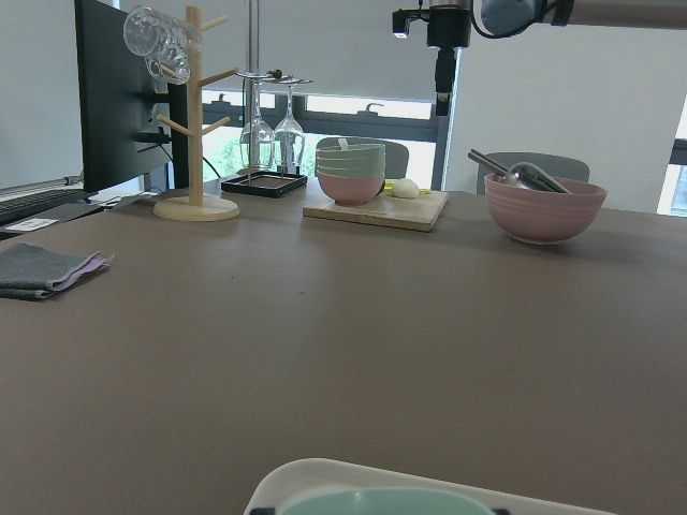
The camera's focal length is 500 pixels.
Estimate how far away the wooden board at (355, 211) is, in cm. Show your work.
True span ≈ 26.0 cm
Opposite edges: (303, 211), (440, 211)
Span in pixels = 440 − 303 = 137 px
Distance from the camera = focal length × true span / span in pixels = 500 × 26.0 / 137 = 94.9 cm
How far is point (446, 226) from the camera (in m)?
0.908
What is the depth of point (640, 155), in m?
2.013
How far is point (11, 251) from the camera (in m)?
0.597
